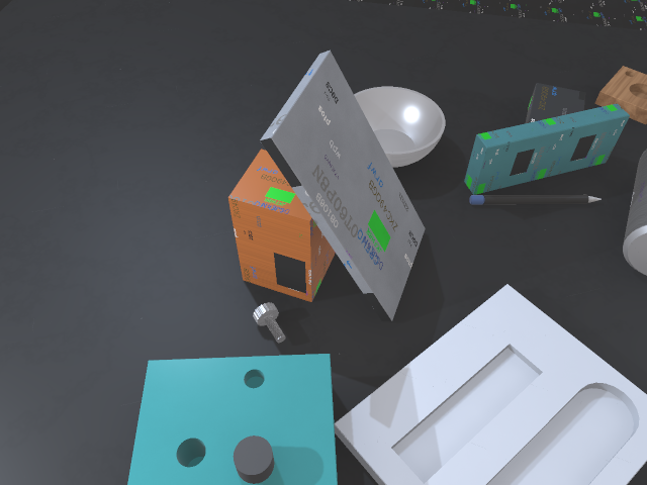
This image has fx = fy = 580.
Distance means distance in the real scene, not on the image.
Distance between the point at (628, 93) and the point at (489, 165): 22.9 cm
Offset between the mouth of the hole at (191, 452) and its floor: 3.3 cm
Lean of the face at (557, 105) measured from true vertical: 90 degrees
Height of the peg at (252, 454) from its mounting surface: 1.6 cm
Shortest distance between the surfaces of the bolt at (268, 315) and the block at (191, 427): 3.1 cm
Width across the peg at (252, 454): 2.3 cm
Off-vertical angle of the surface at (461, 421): 90 degrees
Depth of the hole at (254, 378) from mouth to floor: 1.0 cm
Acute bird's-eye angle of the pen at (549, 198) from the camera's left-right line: 0 degrees
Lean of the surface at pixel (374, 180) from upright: 30 degrees
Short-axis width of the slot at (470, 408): 3.1 cm
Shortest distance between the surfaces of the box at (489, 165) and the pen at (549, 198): 0.5 cm
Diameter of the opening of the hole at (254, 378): 1.4 cm
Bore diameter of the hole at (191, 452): 1.8 cm
